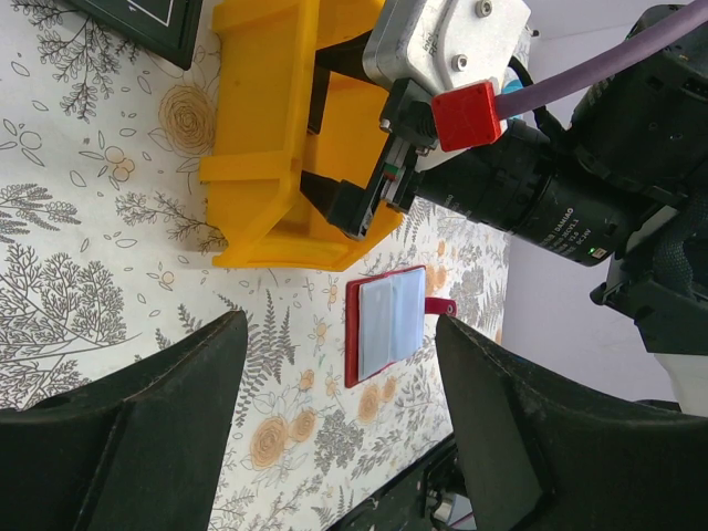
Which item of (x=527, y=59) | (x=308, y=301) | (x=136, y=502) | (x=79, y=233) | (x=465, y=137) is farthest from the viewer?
(x=527, y=59)

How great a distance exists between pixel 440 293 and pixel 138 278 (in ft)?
1.394

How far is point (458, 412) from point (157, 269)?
191 mm

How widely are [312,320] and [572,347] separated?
669 millimetres

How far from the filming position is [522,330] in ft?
2.888

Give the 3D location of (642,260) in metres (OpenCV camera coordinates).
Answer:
(0.147, -0.004, 0.212)

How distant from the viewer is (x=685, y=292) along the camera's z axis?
0.201m

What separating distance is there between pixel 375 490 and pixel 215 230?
0.366 metres

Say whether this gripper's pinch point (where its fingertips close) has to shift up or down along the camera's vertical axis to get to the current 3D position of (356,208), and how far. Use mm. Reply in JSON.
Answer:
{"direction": "up", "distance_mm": 46}

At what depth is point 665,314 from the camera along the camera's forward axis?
21.1 cm

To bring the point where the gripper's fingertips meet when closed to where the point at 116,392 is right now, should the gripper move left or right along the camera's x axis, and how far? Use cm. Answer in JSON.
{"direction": "left", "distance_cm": 4.0}

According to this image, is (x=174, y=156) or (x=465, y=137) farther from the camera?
(x=174, y=156)

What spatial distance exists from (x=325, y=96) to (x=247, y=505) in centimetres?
31.6

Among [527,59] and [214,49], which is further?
[527,59]

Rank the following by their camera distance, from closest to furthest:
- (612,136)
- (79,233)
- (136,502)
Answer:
(136,502) → (612,136) → (79,233)

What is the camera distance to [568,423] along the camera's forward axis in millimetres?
62

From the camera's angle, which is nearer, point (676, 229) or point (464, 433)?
point (464, 433)

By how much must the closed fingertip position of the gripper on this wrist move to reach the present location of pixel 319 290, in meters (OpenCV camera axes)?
(-0.021, 0.000, 0.218)

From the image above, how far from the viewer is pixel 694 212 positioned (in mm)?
192

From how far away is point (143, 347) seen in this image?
0.242 meters

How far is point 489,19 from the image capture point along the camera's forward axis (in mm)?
152

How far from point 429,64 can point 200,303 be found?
0.194 meters

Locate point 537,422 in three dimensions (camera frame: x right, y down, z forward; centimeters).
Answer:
(3.2, 2.5, 7.1)

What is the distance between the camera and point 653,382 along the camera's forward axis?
760 millimetres

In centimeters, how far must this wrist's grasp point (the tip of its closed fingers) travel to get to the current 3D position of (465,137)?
7.6

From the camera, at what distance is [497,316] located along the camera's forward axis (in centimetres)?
81.9

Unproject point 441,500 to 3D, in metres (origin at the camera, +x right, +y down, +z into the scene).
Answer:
(0.139, 0.335, 0.623)
